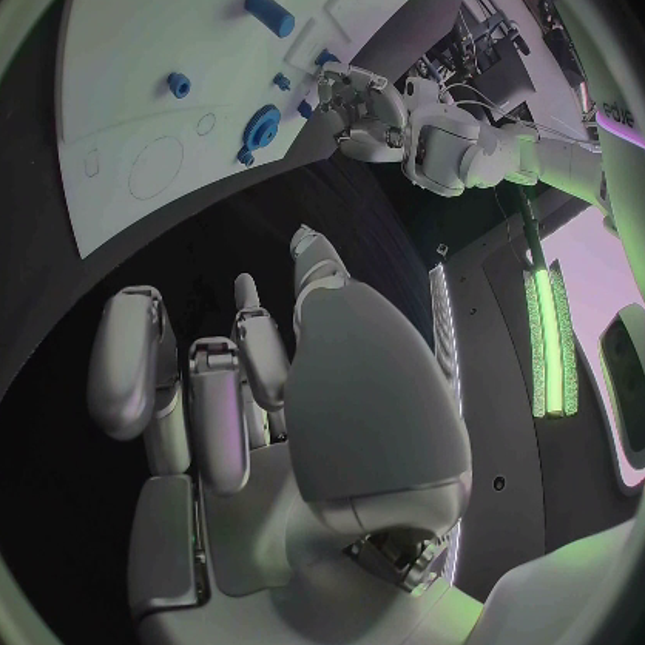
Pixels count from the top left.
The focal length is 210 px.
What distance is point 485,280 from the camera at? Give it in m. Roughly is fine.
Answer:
1.8
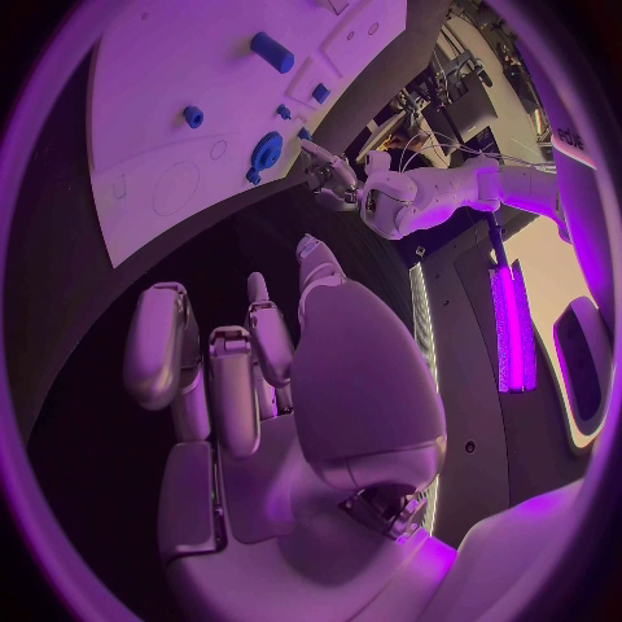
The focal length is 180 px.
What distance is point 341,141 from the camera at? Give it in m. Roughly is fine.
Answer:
0.5
